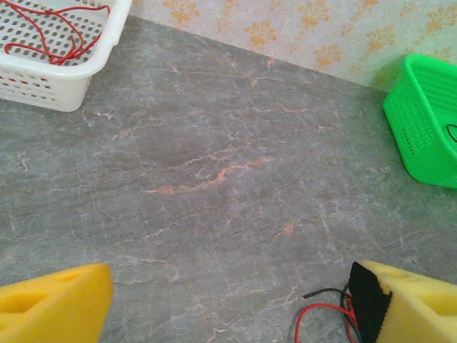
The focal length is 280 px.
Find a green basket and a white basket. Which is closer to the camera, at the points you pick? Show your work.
Green basket: pixel (421, 105), depth ~ 45.7 cm
White basket: pixel (31, 81), depth ~ 26.9 cm
Compare the depths: 26.9 < 45.7
Answer: white basket
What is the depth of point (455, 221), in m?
0.487
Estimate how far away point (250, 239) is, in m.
0.344
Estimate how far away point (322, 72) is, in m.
0.571
